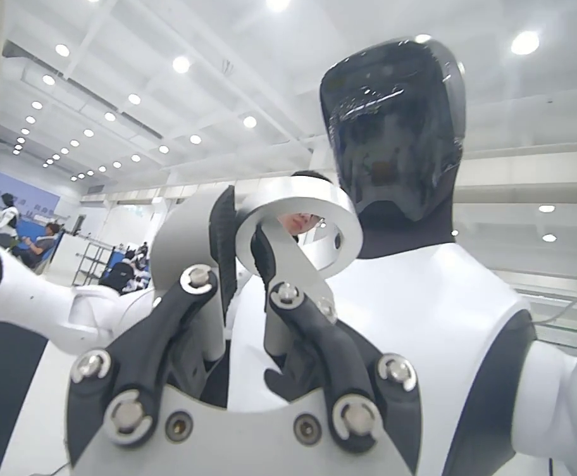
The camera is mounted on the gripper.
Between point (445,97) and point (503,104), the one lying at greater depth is point (503,104).
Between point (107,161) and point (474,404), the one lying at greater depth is point (107,161).
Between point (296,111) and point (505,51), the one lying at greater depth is point (296,111).
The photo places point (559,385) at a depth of 0.25 m.
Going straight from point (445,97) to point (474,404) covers 0.30 m.
